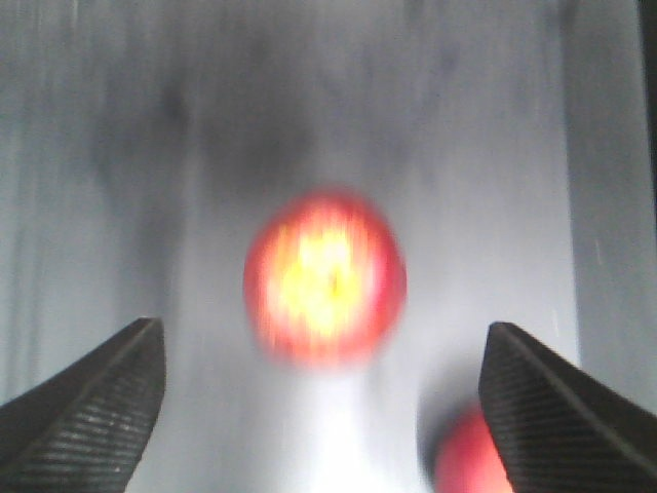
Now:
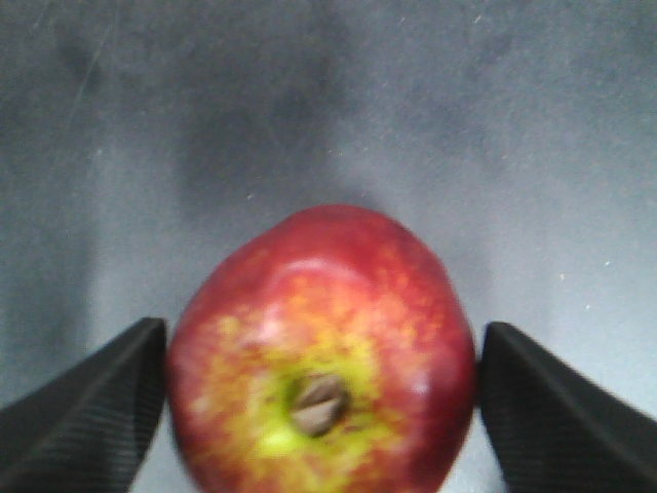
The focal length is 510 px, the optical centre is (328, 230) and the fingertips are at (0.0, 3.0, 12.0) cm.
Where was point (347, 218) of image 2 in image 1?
[333, 196]
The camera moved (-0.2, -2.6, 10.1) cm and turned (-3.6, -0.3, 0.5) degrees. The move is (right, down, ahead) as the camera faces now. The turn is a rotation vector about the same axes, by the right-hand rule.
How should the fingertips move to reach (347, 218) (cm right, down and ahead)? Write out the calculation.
In image 1: (333, 196)
Lens distortion: small
Corrected for the turn = (333, 196) rotated by (3.6, 0.3, -0.5) degrees = (335, 164)
Shift in y = 164 - 218 = -54 px
Pixels from centre = 164 - 230 = -66 px
Depth = (focal length * move down - pixels from centre * move ahead) / shift = (510 * (-2.6) - (-66) * 10.1) / (-54) = (-1326 - (-666.6)) / (-54) = -659.4 / (-54) = 12.2 cm
Right of the camera = (x - centre x) * depth / focal length = (347 - 328) * 12.2 / 510 = 0.5 cm
Down from the camera = (y - centre y) * depth / focal length = (218 - 230) * 12.2 / 510 = -0.3 cm
Offset = (right, down, depth) - fingertips = (0.5, -0.3, 12.2) - (0.0, 3.0, 12.0) = (0.5, -3.3, 0.2) cm
If I closed now, would that point be between the fingertips? no
